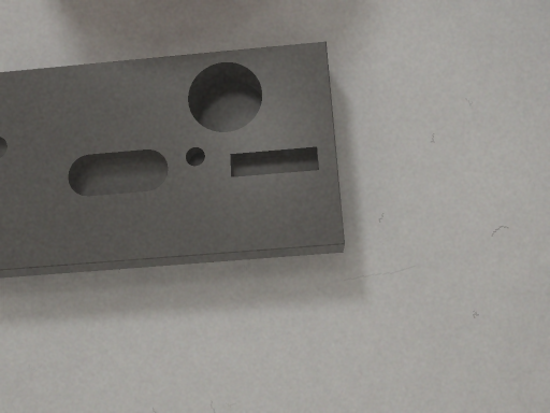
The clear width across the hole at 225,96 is 3.5 cm.
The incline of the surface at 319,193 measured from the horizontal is 0 deg.
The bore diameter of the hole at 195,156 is 0.9 cm.
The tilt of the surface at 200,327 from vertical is 90 deg.
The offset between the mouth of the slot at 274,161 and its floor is 1.0 cm.
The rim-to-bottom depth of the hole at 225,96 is 2.1 cm.
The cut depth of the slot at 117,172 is 0.9 cm.
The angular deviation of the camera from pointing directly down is 14 deg.
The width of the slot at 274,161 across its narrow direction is 1.1 cm.
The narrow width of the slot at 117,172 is 2.0 cm.
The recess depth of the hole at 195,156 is 0.9 cm.
